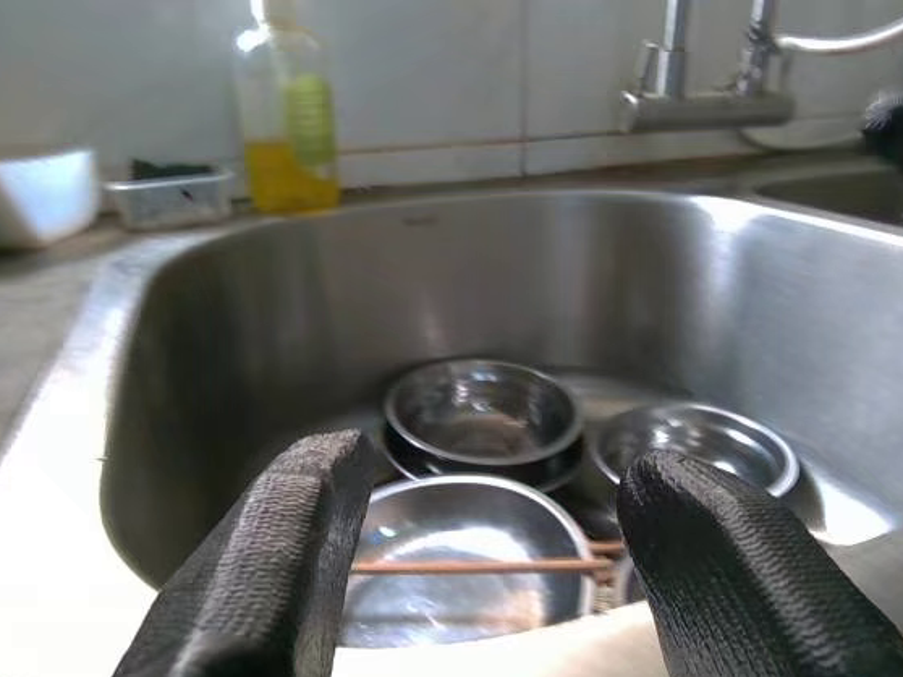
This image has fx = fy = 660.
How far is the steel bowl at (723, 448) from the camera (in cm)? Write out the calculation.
Real size ≈ 14.2 cm
Endpoints: (595, 438), (793, 454)
Size in the image = sqrt((793 - 595)^2 + (454 - 438)^2) = 199 px
Depth = focal length * real size / size in the image = 660 * 14.2 / 199 = 47.1 cm
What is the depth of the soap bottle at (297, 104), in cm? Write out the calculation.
Real size ≈ 6.8 cm
Endpoints: (239, 110), (331, 101)
Size in the image = sqrt((331 - 239)^2 + (110 - 101)^2) = 92 px
Depth = focal length * real size / size in the image = 660 * 6.8 / 92 = 48.8 cm
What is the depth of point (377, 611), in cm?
37.8
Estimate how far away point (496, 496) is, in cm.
42.5
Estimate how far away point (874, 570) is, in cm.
13.7
